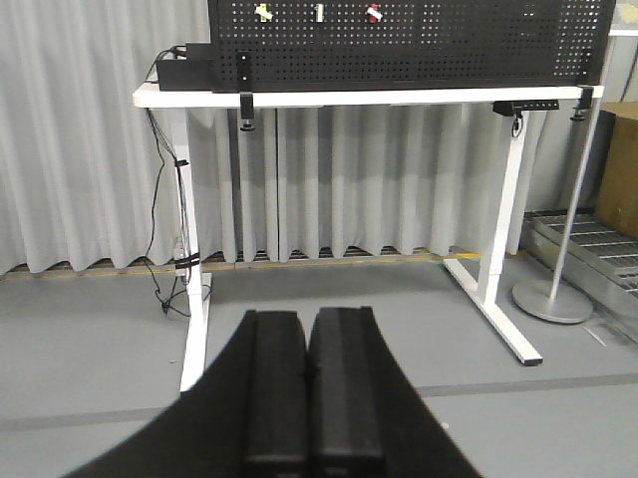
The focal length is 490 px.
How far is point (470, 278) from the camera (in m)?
2.010
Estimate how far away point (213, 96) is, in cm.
114.6
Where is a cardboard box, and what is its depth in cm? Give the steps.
Pixel: (616, 209)
Opposite edges: (616, 104), (616, 229)
Apparent span = 229 - 104 = 125 px
Real span ≈ 52.5 cm
Depth = focal length * real span / apparent span = 490 * 52.5 / 125 = 205.8 cm
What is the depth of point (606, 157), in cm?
210.6
